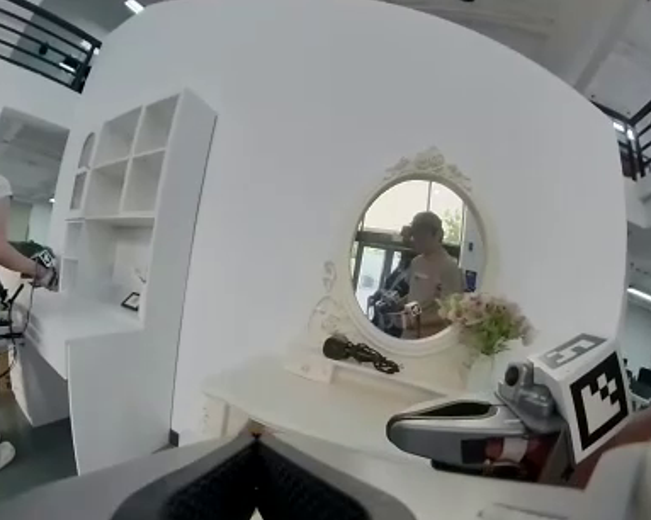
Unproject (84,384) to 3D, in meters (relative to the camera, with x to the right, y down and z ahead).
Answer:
(-0.848, 0.422, 0.577)

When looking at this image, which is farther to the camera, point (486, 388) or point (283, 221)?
point (283, 221)

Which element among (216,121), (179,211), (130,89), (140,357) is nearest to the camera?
(140,357)

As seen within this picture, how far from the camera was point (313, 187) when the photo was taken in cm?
102.9

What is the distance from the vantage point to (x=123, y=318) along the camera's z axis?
0.911 m

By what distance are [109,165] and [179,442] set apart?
1613 mm

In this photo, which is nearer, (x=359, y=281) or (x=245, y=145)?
(x=359, y=281)

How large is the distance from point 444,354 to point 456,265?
30.0 centimetres

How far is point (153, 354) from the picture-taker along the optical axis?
0.927 metres

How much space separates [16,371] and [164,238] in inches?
47.66

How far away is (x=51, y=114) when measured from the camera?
4.821ft

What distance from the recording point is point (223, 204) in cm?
113.0

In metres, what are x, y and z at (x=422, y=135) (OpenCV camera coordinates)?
(0.366, -0.461, 0.955)

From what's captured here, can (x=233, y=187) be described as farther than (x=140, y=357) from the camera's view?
Yes

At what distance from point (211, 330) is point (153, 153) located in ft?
2.833

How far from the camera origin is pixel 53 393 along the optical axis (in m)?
0.774

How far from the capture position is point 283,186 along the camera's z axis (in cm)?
106.4

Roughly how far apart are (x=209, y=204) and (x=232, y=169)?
0.197 m

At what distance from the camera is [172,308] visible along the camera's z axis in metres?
1.038

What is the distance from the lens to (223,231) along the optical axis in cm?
111.0

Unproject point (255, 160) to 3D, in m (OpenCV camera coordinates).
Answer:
(-0.290, -0.453, 1.117)

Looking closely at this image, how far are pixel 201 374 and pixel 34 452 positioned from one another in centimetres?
102.8

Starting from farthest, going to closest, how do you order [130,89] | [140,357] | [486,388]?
[130,89] > [140,357] > [486,388]
